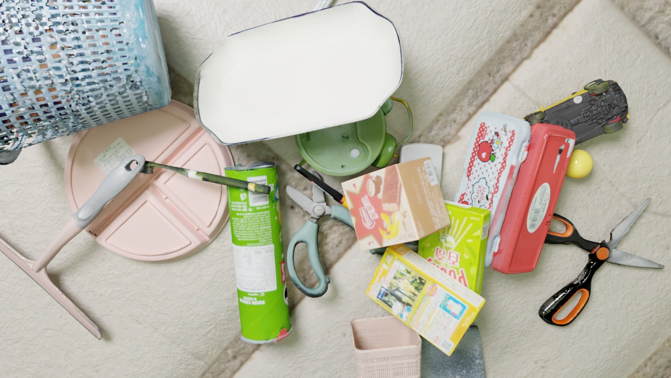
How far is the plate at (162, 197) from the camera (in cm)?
64.3
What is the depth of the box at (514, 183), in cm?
64.5
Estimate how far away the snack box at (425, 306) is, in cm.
63.7
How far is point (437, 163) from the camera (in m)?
0.656
